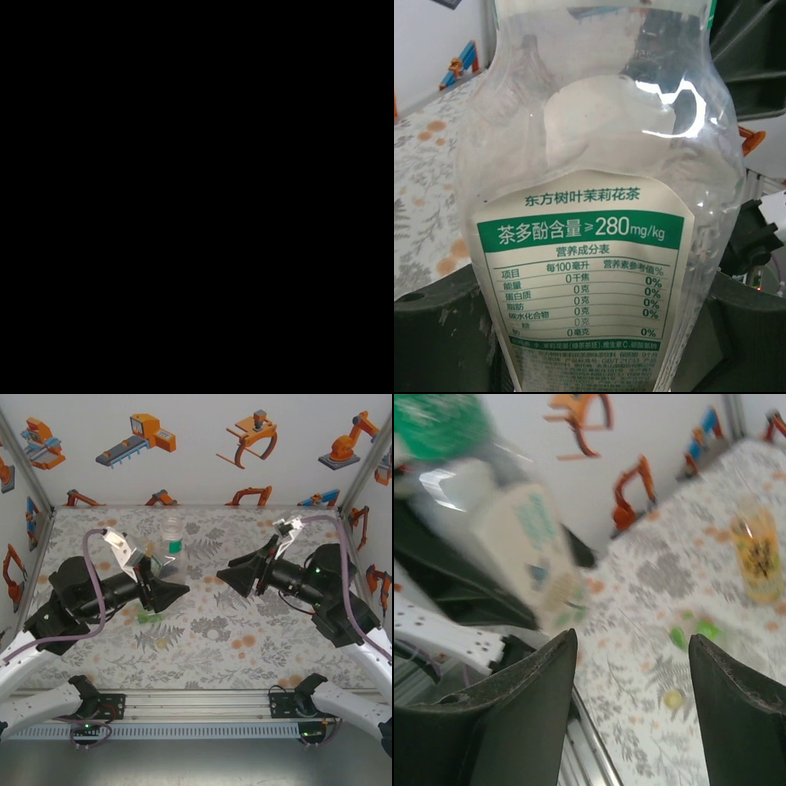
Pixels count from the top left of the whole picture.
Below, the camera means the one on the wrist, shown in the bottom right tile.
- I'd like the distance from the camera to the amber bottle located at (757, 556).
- 0.475 m
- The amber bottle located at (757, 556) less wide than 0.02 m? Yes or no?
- No
